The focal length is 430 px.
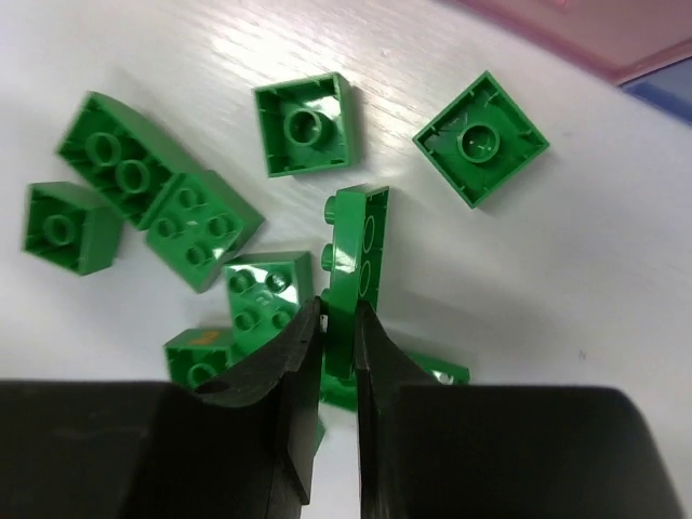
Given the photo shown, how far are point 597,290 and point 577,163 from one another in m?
0.049

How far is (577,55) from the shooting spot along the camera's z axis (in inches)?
5.64

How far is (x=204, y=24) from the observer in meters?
0.169

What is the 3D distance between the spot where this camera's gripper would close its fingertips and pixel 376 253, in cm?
2.7

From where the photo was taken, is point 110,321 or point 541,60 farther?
point 110,321

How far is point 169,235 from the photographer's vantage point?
171 millimetres

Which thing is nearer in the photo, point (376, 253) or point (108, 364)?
point (376, 253)

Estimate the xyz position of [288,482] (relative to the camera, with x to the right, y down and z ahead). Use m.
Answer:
(-0.012, 0.041, 0.076)

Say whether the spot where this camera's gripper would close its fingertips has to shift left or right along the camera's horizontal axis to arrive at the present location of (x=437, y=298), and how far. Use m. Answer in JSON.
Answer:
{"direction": "right", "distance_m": 0.040}

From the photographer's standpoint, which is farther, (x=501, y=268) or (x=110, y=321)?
(x=110, y=321)

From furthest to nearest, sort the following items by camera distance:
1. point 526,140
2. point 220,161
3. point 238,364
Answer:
1. point 220,161
2. point 526,140
3. point 238,364

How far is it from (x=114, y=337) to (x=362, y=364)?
0.177m

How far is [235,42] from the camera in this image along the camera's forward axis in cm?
16.9

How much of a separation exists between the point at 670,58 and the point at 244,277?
0.167 meters

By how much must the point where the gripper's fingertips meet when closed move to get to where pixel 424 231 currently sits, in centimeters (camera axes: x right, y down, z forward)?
(3.3, -2.9, 2.2)

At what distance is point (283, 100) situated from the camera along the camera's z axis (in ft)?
0.510

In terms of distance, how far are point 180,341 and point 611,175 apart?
18.5 centimetres

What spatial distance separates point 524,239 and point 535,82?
2.25 inches

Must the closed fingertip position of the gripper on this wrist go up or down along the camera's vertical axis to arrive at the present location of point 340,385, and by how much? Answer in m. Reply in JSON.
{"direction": "down", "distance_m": 0.037}

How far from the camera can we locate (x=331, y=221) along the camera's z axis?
5.29 inches

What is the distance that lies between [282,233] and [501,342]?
0.102 metres

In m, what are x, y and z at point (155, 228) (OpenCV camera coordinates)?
(-0.080, -0.011, 0.168)

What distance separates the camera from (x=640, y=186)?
5.98 inches

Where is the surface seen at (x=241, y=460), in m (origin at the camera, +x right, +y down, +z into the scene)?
(-0.015, 0.026, 0.055)

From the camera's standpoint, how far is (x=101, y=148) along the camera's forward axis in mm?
170

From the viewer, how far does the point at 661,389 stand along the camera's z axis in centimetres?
16.6

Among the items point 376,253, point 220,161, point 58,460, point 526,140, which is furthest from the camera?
point 220,161
